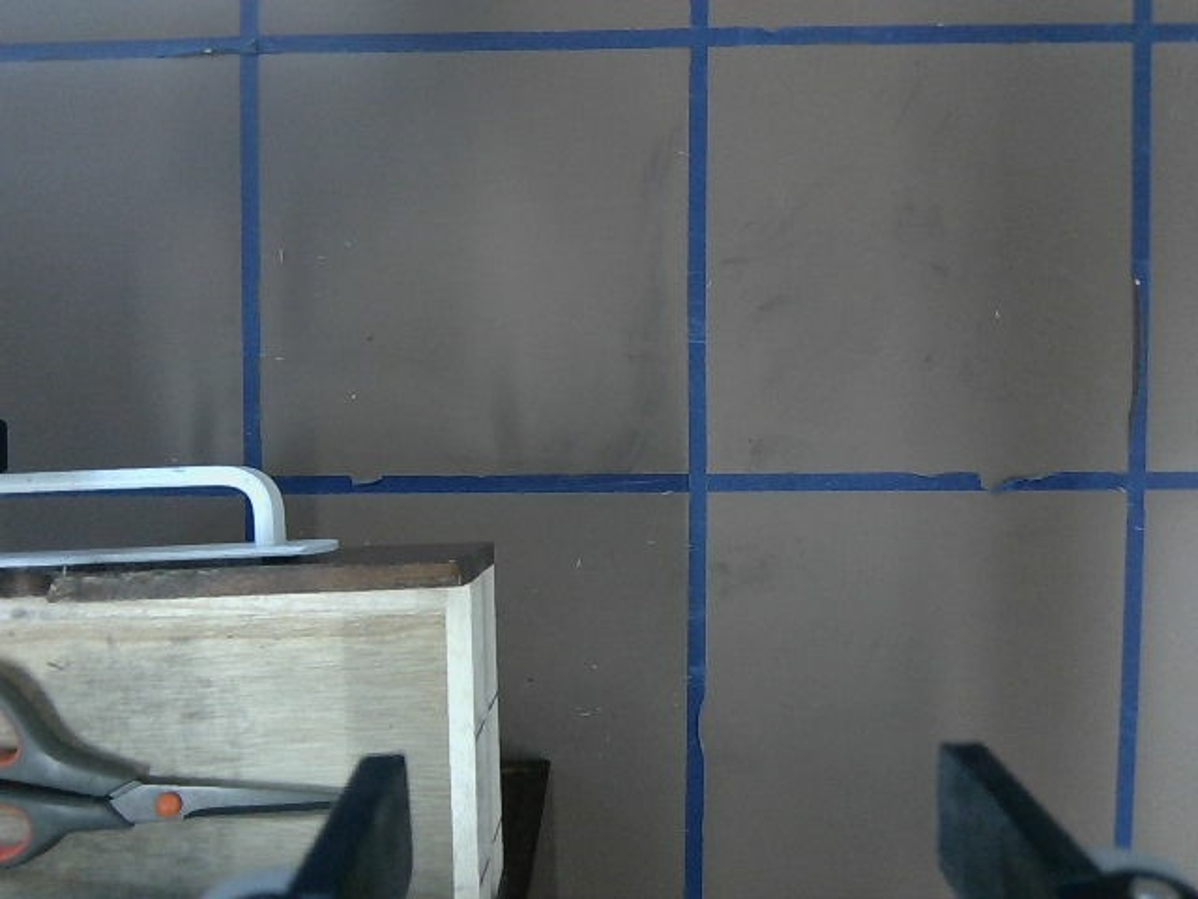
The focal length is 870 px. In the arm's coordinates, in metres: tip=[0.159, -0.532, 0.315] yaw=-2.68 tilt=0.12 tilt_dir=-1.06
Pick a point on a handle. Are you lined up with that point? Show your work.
Handle: at (34, 819)
Where the gripper would land: (635, 568)
Error right in the picture ≈ -0.254 m
Error up in the picture ≈ -0.084 m
Picture right, in the arm's axes = (cos(yaw), sin(yaw)) = (cos(-2.68), sin(-2.68)) = (-0.895, -0.445)
Picture up, in the arm's axes = (-sin(yaw), cos(yaw)) = (0.445, -0.895)
Move = error right * picture right + error up * picture up = -0.254 * (-0.895, -0.445) + (-0.084) * (0.445, -0.895) = (0.190, 0.188) m
Target = tip + move = (0.159, -0.532) + (0.190, 0.188) = (0.349, -0.344) m
Length of the move = sqrt(0.190^2 + 0.188^2) = 0.267 m
Lined up (within 0.02 m)? 0.267 >= 0.02, so no
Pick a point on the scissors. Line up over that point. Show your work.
Scissors: at (60, 787)
Where the gripper would land: (635, 568)
Error right in the picture ≈ -0.243 m
Error up in the picture ≈ -0.071 m
Picture right, in the arm's axes = (cos(yaw), sin(yaw)) = (cos(-2.68), sin(-2.68)) = (-0.895, -0.445)
Picture up, in the arm's axes = (-sin(yaw), cos(yaw)) = (0.445, -0.895)
Move = error right * picture right + error up * picture up = -0.243 * (-0.895, -0.445) + (-0.071) * (0.445, -0.895) = (0.186, 0.172) m
Target = tip + move = (0.159, -0.532) + (0.186, 0.172) = (0.345, -0.360) m
Length of the move = sqrt(0.186^2 + 0.172^2) = 0.253 m
Lined up before moving (within 0.02 m)? 0.253 >= 0.02, so no
